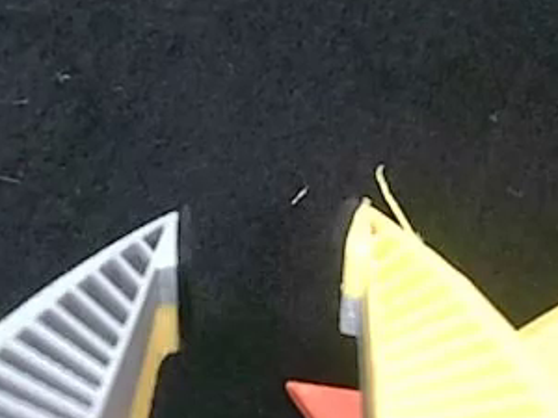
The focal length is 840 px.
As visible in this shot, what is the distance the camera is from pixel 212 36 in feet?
0.49

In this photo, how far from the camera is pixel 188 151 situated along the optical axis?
148 millimetres

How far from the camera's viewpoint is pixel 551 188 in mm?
162

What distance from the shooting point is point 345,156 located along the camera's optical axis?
0.15 meters

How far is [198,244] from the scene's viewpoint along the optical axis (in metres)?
0.15

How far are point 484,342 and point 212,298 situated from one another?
0.182ft

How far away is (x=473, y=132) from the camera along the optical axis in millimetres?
160

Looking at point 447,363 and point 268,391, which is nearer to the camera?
point 447,363

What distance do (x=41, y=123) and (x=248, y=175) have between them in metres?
0.04

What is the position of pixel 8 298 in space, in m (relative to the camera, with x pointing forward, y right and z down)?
(0.140, -0.045, 0.015)

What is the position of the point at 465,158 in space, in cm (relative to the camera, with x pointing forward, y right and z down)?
(15.9, 3.5, -0.9)

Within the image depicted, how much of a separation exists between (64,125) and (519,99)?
85 millimetres

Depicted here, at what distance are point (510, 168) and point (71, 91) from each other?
8.2cm

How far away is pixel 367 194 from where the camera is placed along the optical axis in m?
0.15

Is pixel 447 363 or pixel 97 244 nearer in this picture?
pixel 447 363

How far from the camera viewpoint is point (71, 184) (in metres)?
0.14

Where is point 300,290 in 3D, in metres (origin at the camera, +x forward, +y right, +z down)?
(0.152, 0.004, 0.014)

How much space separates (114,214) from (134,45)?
0.099 ft

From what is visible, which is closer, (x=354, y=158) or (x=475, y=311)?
(x=475, y=311)

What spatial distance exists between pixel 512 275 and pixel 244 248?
5.0 cm

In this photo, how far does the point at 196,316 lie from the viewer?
0.485 feet
